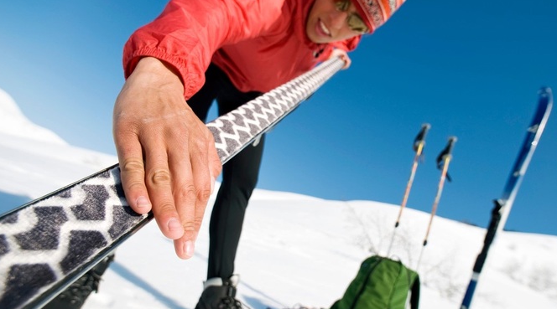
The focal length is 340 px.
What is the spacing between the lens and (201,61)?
30.6 inches

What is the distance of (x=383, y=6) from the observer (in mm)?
1687

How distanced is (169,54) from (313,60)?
1.40 meters

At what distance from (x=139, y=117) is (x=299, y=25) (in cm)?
123

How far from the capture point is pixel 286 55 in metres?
1.73

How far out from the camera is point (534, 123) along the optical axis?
283 centimetres

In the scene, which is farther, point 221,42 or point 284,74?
point 284,74

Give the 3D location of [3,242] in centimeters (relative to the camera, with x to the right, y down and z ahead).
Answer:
(-27, 9, 37)

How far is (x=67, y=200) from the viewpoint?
1.48 feet

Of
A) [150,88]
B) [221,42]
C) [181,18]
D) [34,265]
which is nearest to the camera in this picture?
[34,265]

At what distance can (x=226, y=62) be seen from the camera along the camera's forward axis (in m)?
1.82

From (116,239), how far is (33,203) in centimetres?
10

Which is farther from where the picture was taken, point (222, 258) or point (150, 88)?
point (222, 258)

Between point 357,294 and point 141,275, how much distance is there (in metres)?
1.24

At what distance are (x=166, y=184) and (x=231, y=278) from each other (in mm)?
1350

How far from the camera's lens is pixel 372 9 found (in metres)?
1.66

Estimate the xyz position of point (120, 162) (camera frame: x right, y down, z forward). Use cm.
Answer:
(-23, 1, 52)

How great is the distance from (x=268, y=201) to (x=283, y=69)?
12.1 metres

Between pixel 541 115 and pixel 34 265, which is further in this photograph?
pixel 541 115

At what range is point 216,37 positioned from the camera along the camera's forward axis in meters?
0.93

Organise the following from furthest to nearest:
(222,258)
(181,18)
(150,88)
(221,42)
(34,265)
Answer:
1. (222,258)
2. (221,42)
3. (181,18)
4. (150,88)
5. (34,265)

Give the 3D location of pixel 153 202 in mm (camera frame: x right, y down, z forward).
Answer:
(-178, 68, 509)

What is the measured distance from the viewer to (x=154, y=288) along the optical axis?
6.15ft
